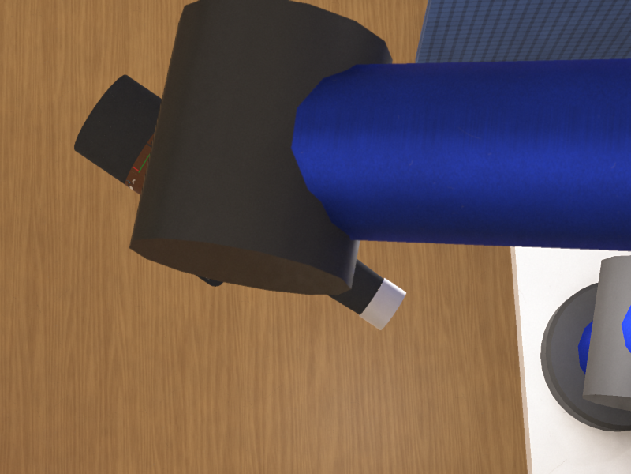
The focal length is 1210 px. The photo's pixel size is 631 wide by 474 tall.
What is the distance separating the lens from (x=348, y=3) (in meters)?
1.99

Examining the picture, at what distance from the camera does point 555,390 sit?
1.09m

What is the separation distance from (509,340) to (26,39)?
91.7 cm

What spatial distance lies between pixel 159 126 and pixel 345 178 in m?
0.09

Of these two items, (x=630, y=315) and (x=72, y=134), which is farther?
(x=72, y=134)

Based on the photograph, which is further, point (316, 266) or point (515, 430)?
point (515, 430)

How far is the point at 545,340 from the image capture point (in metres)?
1.10

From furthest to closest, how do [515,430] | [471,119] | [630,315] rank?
1. [515,430]
2. [630,315]
3. [471,119]

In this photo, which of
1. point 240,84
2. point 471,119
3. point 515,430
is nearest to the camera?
point 471,119

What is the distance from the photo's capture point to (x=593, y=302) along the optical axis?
1.10 m

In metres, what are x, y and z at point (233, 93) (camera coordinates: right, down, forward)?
(-0.035, -0.061, 0.519)

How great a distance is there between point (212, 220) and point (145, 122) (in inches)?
10.82

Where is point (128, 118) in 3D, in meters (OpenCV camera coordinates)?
(-0.118, -0.074, 0.764)

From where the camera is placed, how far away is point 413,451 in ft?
6.05

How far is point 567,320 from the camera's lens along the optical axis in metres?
1.09

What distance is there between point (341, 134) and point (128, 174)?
296 millimetres

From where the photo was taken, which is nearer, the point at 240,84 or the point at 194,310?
the point at 240,84

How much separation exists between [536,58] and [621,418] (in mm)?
970

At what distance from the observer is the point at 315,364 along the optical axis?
1870 mm

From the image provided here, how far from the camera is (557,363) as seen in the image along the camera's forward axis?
3.559 ft

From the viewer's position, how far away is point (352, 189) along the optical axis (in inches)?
20.03

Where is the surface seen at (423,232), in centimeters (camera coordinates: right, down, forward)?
(4.6, -0.2, 51.5)

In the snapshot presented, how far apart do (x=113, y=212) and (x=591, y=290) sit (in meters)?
1.00
